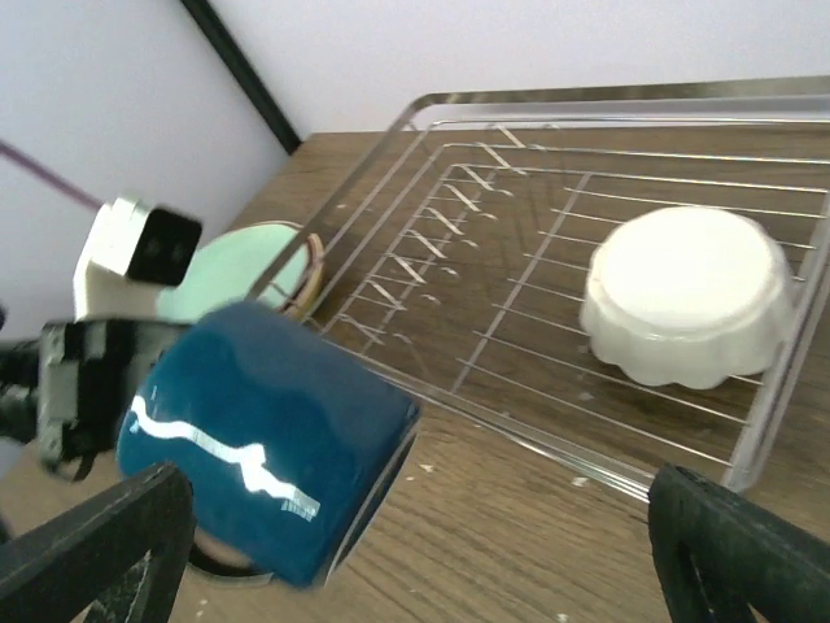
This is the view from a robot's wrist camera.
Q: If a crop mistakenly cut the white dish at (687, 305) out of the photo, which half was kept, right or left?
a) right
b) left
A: b
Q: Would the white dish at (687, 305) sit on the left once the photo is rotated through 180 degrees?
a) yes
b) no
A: a
